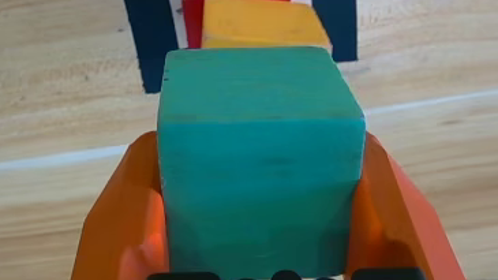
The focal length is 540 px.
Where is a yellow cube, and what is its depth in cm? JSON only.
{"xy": [235, 21], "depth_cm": 17.4}
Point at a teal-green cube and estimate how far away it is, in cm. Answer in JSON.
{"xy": [259, 123], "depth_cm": 10.6}
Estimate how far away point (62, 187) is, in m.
0.287
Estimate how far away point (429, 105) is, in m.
0.266
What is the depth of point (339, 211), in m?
0.117
